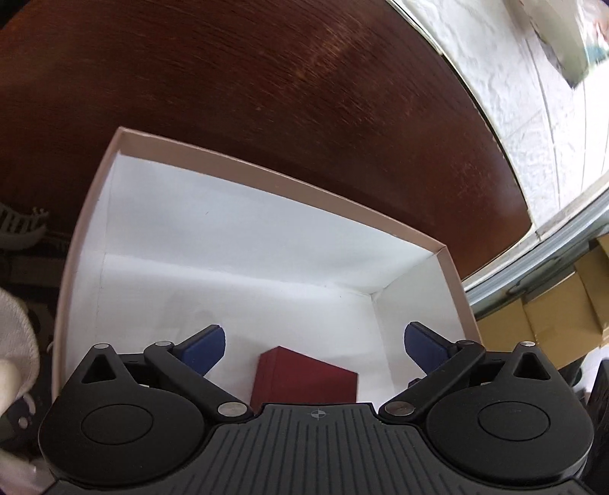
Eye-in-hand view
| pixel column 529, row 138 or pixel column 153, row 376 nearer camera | Pixel column 153, row 376 |
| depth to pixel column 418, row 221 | 25.0 centimeters |
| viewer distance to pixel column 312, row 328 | 27.1 centimeters |
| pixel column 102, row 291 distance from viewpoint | 16.1 centimeters |
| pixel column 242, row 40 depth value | 9.4 centimeters |
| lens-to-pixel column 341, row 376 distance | 21.9 centimeters |
